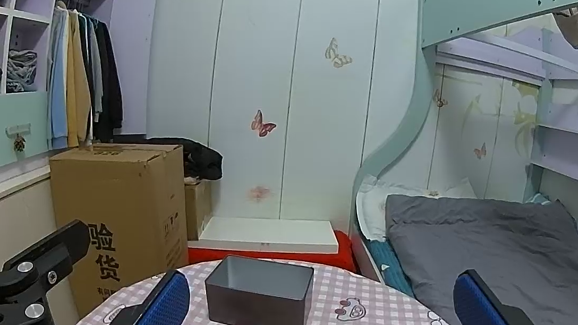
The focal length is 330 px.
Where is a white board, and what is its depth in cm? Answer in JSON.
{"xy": [334, 49], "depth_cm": 152.7}
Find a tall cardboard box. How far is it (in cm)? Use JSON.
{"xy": [125, 190], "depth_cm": 88.7}
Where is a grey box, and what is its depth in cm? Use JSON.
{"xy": [252, 293], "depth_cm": 40.7}
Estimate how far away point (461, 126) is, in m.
1.68
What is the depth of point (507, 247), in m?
1.17
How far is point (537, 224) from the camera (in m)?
1.34
